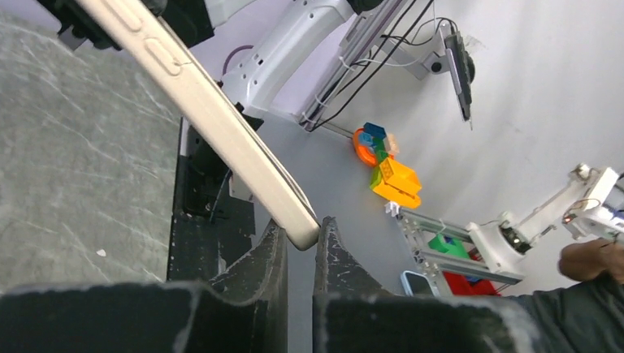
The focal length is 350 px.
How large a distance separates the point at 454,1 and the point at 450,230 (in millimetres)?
613

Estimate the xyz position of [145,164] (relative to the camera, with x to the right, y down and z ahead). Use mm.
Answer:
(-247, -18, 525)

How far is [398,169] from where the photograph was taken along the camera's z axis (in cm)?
87.5

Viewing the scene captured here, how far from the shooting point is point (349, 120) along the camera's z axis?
1.08 metres

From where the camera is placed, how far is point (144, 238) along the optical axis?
0.44 metres

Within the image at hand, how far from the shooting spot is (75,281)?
0.37 metres

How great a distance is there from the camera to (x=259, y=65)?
0.46 m

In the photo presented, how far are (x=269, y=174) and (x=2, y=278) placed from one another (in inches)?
14.43

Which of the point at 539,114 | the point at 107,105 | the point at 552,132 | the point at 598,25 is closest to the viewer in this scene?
the point at 107,105

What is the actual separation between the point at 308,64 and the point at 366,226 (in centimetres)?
39.1

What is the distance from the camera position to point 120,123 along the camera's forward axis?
55.4cm

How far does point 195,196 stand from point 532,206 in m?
2.02

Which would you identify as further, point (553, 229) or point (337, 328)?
point (553, 229)

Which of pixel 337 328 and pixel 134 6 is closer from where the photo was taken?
pixel 337 328

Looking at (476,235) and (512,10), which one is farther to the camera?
(512,10)

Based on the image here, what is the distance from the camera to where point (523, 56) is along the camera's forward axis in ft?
3.75

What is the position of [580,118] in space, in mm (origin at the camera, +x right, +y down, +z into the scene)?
(1164, -250, 1475)

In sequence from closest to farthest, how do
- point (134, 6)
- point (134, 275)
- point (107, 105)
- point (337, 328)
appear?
point (337, 328)
point (134, 6)
point (134, 275)
point (107, 105)

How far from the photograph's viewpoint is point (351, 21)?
0.77 meters

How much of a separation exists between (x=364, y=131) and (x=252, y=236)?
1.816ft

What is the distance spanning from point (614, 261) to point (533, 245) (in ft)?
0.54

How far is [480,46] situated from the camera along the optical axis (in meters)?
1.07

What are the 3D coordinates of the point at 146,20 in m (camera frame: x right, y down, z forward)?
(-0.048, -0.045, 0.103)
